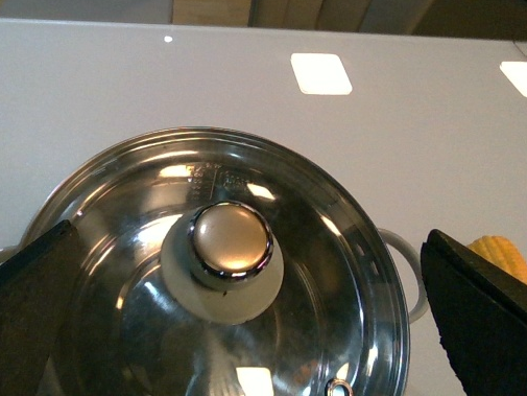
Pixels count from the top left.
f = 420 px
toward the corn at pixel (x=497, y=249), the camera-relative depth direction for the pot at pixel (x=237, y=276): farther
to get centred horizontally in the frame, the corn at pixel (x=497, y=249) needs to go left.
In this photo, the way the corn at pixel (x=497, y=249) must go, left or right, to reach the pot at pixel (x=237, y=276) is left.
